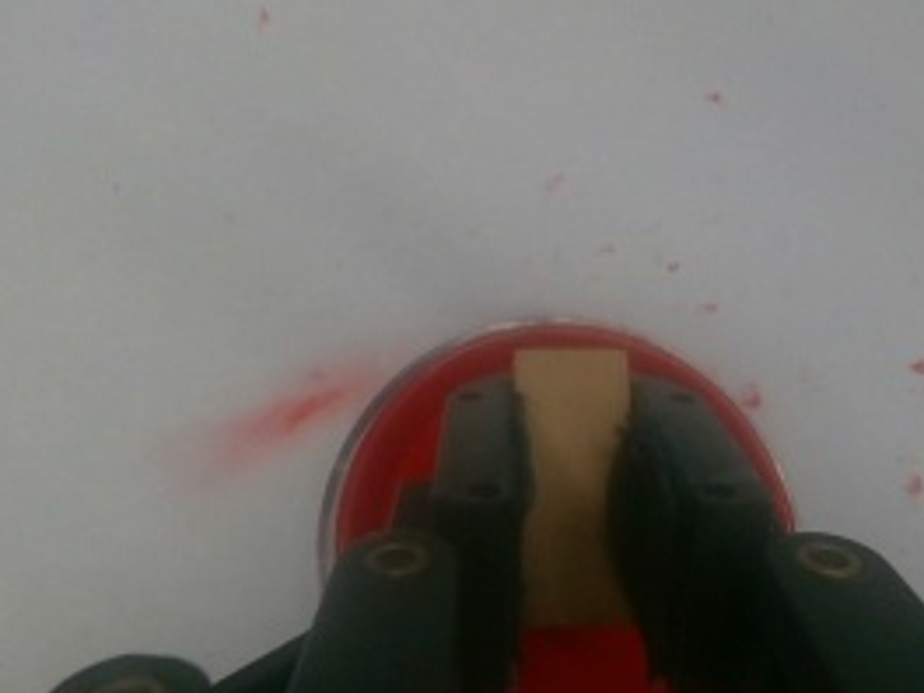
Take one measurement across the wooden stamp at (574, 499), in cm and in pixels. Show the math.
Actual size ≈ 3.6 cm
Edges: (569, 352), (580, 625)
Size in the image = √((580 - 569)² + (625 - 352)²) = 273 px
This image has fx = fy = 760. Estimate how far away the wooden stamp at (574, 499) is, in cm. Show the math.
Depth = focal length · actual size / size in the image = 760 · 3.6 / 273 = 10.0 cm
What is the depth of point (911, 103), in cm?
18.1
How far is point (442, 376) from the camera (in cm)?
12.8
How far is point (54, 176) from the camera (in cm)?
14.7
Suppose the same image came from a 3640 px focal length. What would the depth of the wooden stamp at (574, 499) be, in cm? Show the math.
Depth = focal length · actual size / size in the image = 3640 · 3.6 / 273 = 48.0 cm
